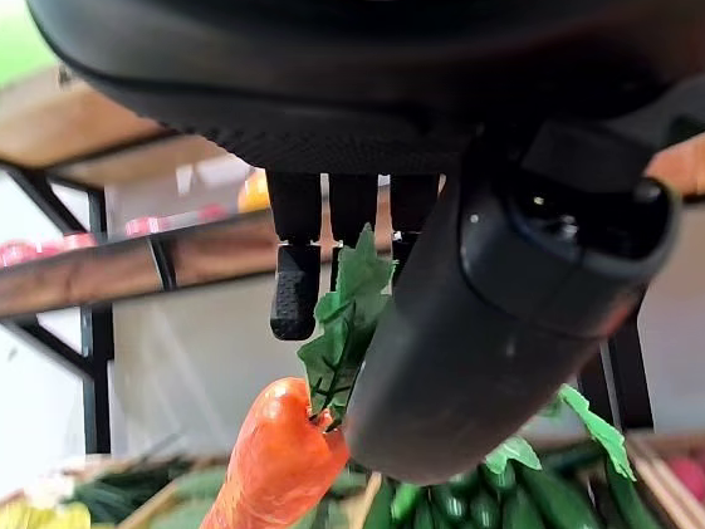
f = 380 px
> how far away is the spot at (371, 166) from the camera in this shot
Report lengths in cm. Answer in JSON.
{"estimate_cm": 9.4}
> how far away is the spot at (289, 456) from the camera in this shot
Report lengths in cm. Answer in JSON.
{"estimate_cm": 15.1}
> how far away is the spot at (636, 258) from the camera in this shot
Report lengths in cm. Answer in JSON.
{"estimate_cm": 4.9}
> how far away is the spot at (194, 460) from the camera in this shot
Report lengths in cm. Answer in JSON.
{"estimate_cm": 77.4}
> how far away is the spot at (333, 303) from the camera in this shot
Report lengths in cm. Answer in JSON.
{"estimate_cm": 13.4}
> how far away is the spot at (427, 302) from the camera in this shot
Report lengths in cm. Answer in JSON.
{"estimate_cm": 6.6}
